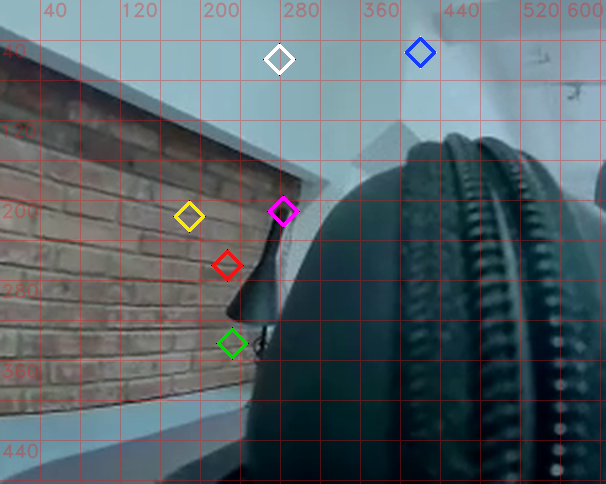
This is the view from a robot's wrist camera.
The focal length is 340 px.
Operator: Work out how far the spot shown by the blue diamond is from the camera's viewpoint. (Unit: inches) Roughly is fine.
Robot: 42
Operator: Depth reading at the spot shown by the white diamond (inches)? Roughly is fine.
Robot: 37
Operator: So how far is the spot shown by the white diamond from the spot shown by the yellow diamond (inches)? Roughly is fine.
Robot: 20
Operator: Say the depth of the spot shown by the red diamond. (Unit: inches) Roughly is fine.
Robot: 40
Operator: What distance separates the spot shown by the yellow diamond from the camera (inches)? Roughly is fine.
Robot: 37
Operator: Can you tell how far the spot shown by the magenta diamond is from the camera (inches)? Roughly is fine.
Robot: 34
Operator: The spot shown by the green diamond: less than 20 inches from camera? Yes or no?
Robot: No.
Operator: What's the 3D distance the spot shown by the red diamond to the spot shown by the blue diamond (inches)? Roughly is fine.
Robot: 38
